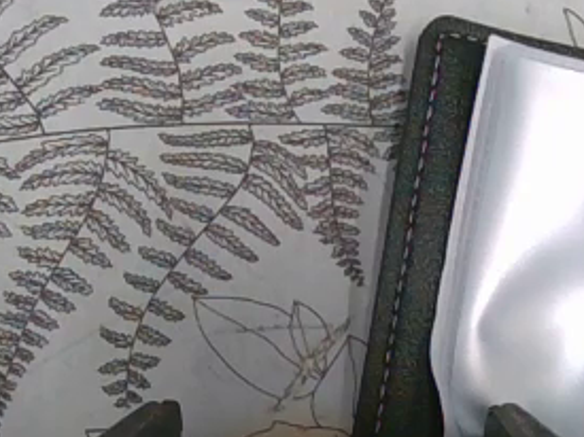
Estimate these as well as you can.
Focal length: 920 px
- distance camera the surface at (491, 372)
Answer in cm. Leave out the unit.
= 14.7
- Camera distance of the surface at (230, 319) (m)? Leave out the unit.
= 0.157
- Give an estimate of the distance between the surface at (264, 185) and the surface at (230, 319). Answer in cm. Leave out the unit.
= 2.4
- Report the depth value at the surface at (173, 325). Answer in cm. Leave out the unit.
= 15.7
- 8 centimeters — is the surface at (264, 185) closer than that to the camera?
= nope
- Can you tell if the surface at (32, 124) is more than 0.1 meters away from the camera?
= yep
